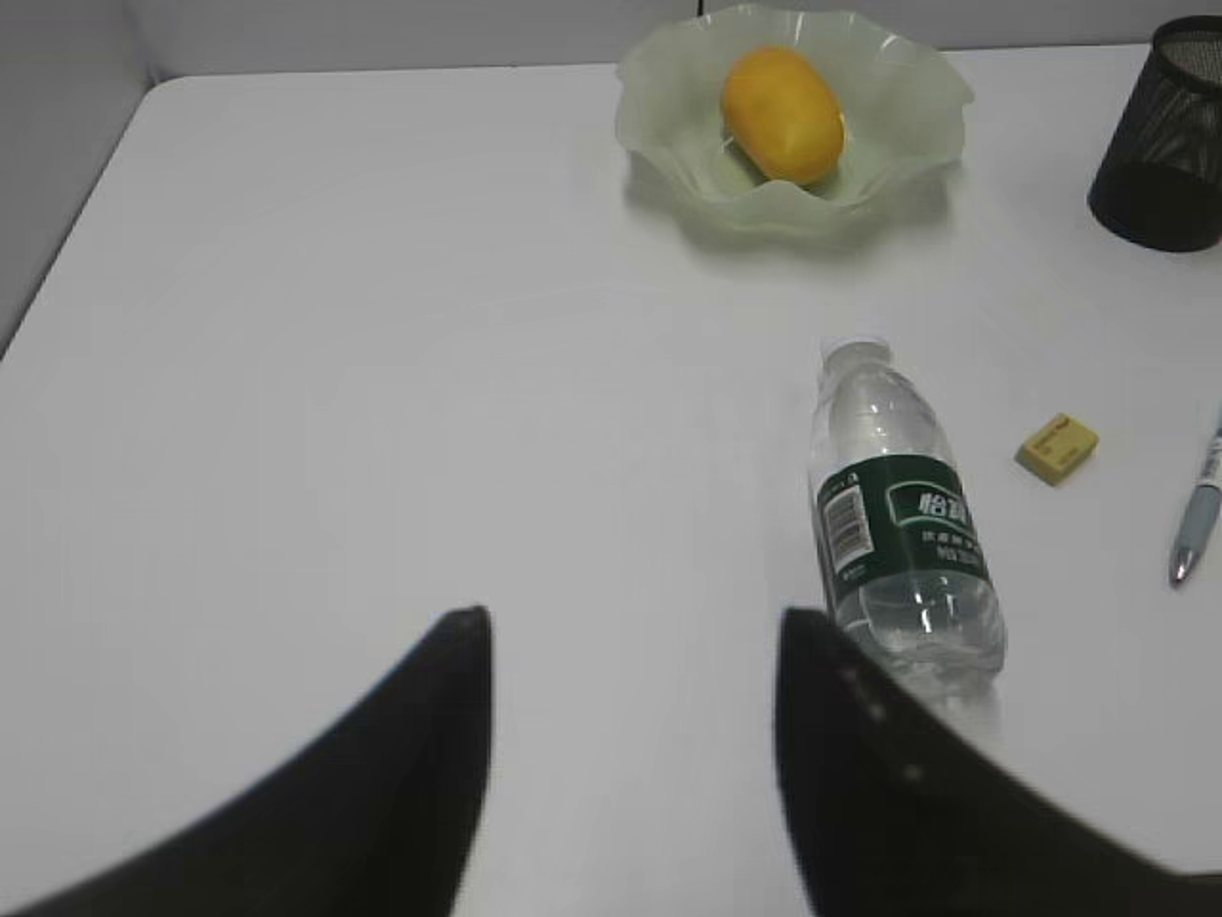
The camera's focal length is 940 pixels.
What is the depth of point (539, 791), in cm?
34.8
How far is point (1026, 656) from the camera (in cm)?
38.2
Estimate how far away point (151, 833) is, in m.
0.340
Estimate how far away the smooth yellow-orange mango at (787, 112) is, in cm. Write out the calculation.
Actual size: about 6.3 cm
Opposite edges: (743, 149), (826, 82)
Size in pixels = sqrt((826 - 743)^2 + (149 - 82)^2) = 107 px
Depth = focal length * actual size / size in pixels = 940 * 6.3 / 107 = 55.3 cm
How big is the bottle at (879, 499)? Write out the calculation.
Actual size: about 16.6 cm
Opposite edges: (830, 342), (941, 694)
Size in pixels = sqrt((941 - 830)^2 + (694 - 342)^2) = 369 px
